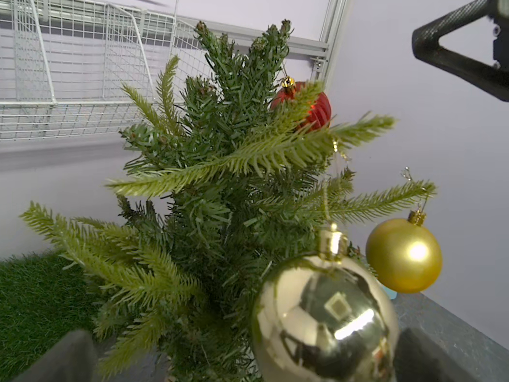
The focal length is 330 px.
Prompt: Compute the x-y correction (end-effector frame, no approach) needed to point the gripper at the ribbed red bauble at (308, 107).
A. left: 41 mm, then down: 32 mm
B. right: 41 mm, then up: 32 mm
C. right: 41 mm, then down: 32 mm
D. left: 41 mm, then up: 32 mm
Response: B. right: 41 mm, then up: 32 mm

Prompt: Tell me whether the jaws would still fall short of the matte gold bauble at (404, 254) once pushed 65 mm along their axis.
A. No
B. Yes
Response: B. Yes

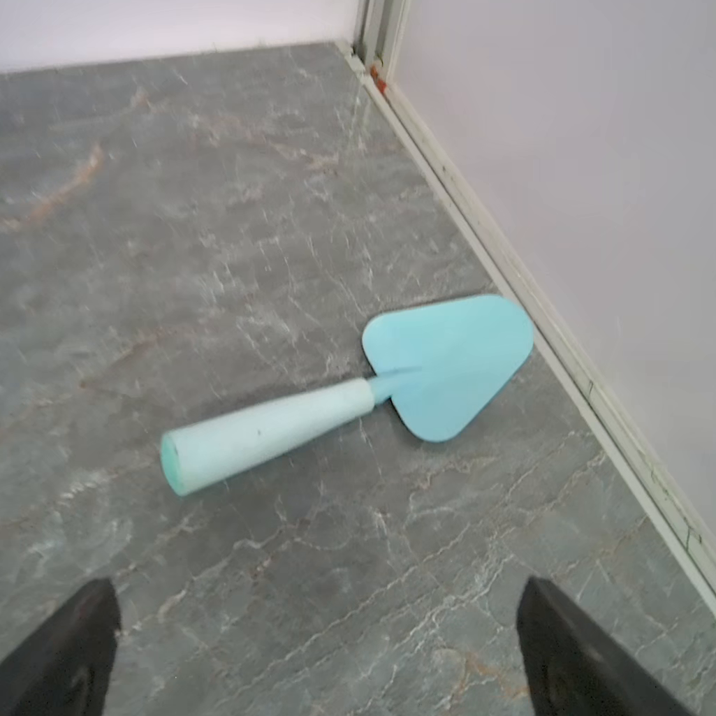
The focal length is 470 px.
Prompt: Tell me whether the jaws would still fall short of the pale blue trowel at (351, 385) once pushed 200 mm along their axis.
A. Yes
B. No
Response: B. No

